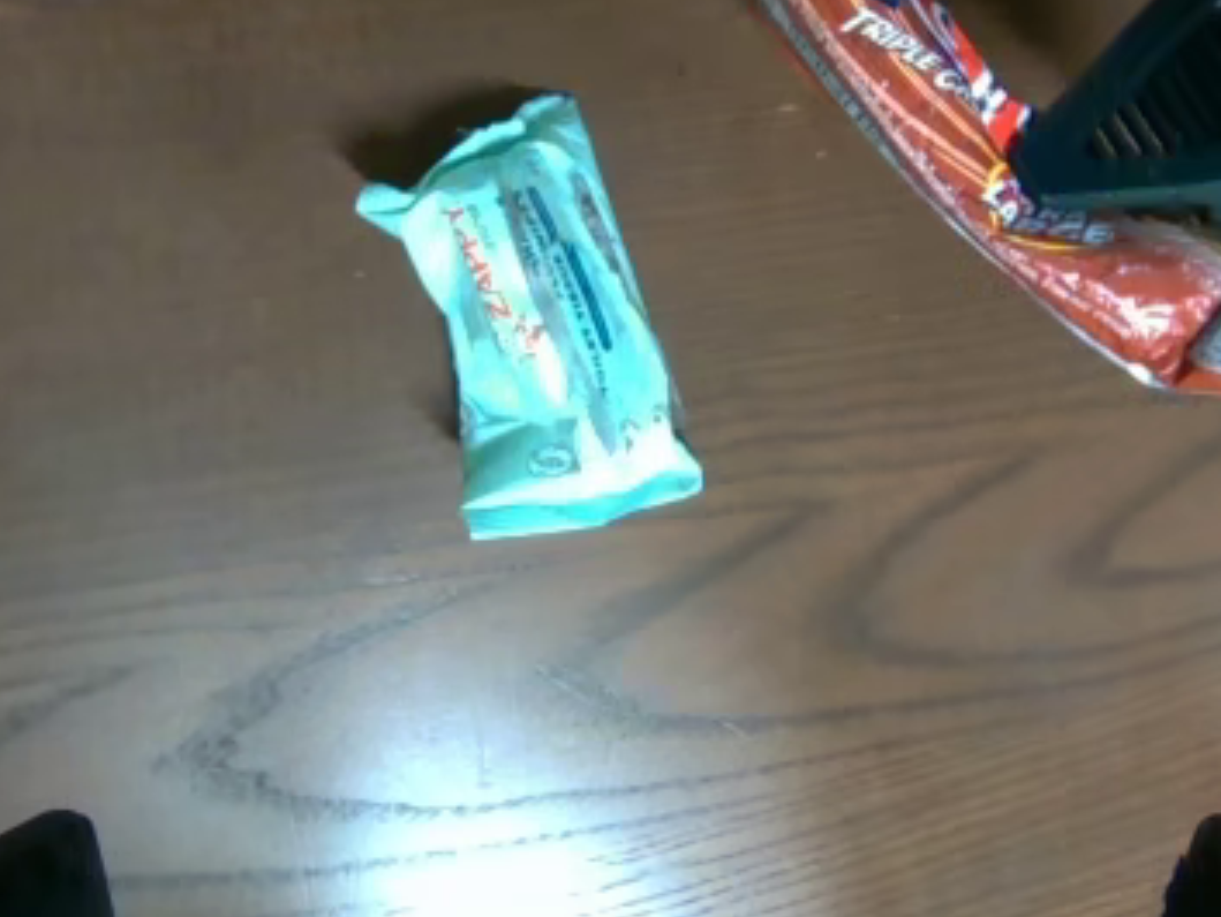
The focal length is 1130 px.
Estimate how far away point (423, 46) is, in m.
0.329
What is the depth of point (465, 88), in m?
0.334
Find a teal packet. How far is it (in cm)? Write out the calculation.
Location: (503, 223)
Endpoints: (462, 142), (592, 525)
Apparent size = √((592 - 462)² + (525 - 142)²) = 404 px
True size ≈ 11.4 cm
Distance from the camera = focal length × true size / apparent size = 1130 × 11.4 / 404 = 31.9 cm
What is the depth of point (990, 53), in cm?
37.7
